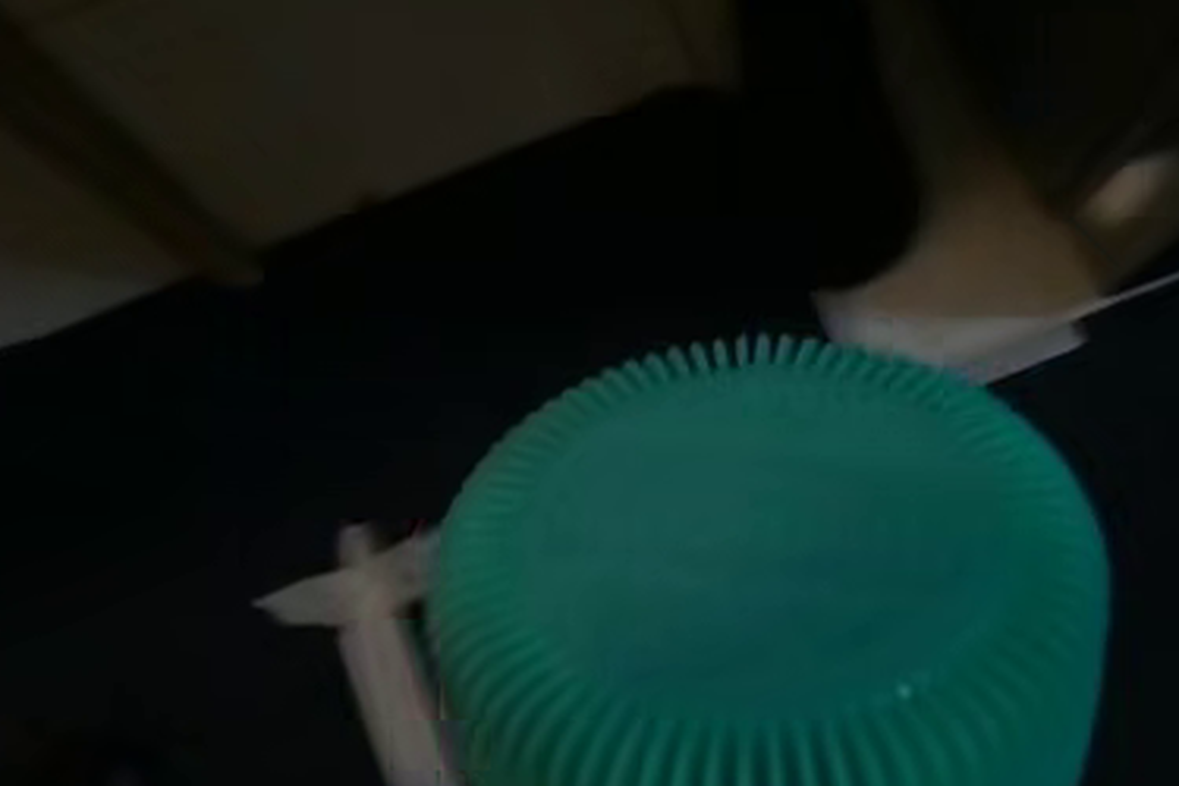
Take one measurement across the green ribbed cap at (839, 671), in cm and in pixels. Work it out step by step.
Real size: about 3.6 cm
Edge pixels: (441, 671), (1098, 671)
Size in pixels = 1098 - 441 = 657 px
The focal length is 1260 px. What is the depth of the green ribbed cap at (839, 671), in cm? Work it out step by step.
Distance = focal length * real size / size in pixels = 1260 * 3.6 / 657 = 6.9 cm
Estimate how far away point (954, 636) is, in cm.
6.5
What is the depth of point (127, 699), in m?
0.622
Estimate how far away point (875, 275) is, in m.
0.630
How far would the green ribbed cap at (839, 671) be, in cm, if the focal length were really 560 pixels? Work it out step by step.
Distance = focal length * real size / size in pixels = 560 * 3.6 / 657 = 3.1 cm
